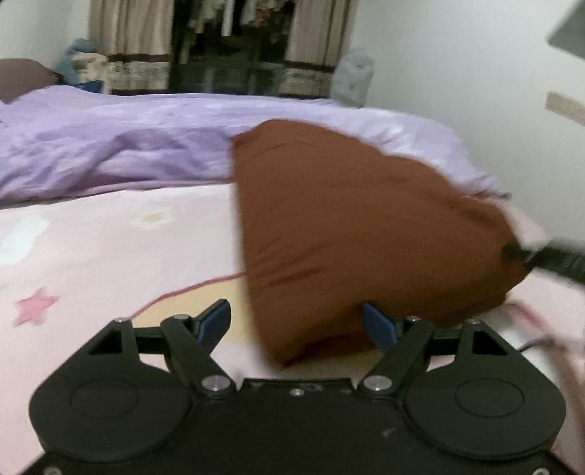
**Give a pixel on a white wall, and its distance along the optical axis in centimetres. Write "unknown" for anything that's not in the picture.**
column 476, row 71, 108.8 centimetres

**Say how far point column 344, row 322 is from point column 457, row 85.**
About 177.3 centimetres

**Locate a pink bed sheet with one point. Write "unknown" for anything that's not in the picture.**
column 108, row 255

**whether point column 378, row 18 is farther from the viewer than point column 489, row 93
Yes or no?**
Yes

